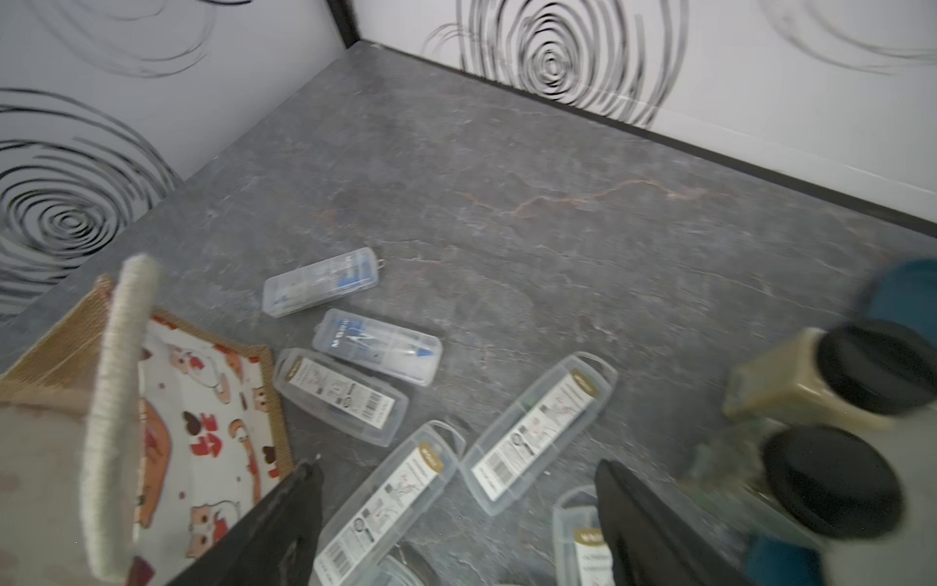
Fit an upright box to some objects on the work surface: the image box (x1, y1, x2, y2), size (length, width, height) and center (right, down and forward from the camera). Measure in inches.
1. clear plastic case: [461, 352, 617, 516]; [5.5, 1.8, 0.7]; [2.3, 3.8, 10.2] in
2. clear plastic case: [312, 309, 443, 386]; [4.9, 1.7, 0.7]; [-3.4, 1.9, 12.3] in

